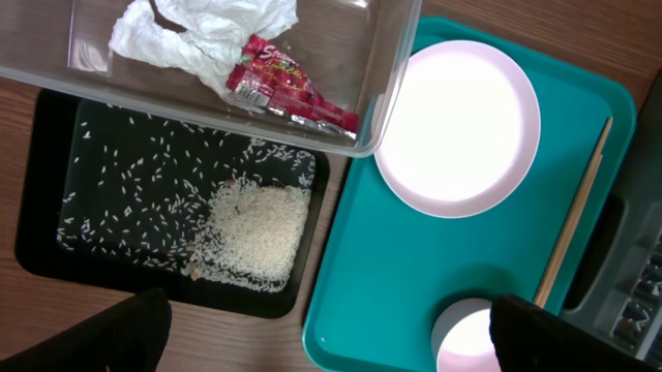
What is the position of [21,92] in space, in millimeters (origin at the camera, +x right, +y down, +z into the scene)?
(-303, -93, 325)

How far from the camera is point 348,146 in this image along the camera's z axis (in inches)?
12.00

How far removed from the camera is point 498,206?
0.395 metres

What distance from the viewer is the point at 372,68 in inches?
13.36

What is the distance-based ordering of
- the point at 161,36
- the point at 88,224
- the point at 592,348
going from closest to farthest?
the point at 592,348, the point at 161,36, the point at 88,224

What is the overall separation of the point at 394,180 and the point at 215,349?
0.284 meters

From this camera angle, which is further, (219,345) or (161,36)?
(219,345)

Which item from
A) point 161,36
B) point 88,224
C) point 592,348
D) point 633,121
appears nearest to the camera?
point 592,348

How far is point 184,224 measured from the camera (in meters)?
0.359

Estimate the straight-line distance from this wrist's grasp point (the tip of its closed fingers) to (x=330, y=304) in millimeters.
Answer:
314

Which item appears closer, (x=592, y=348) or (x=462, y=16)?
(x=592, y=348)

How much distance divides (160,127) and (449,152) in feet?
1.011

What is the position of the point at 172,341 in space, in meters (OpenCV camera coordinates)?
(-0.183, 0.177, 0.382)

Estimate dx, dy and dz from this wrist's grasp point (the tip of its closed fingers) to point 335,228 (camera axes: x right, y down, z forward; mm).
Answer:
(5, 12, 274)

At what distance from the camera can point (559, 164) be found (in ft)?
1.298

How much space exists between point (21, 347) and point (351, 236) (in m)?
0.382

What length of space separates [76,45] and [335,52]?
0.819 ft

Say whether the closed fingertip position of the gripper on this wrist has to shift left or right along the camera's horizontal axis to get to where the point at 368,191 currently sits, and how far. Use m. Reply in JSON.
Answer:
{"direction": "right", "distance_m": 0.042}

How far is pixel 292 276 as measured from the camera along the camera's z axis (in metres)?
0.382

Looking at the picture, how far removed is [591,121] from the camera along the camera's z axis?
0.392 m

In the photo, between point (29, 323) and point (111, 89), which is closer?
point (111, 89)

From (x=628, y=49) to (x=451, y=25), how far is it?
223 mm

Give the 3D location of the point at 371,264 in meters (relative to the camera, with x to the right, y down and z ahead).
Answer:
(0.046, 0.089, 0.389)

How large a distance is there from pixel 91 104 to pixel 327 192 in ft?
0.829

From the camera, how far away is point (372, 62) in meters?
0.345

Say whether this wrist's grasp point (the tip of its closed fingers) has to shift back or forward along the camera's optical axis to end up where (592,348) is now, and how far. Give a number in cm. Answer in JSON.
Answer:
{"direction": "back", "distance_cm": 3.2}

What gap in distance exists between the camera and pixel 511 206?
1.303 ft
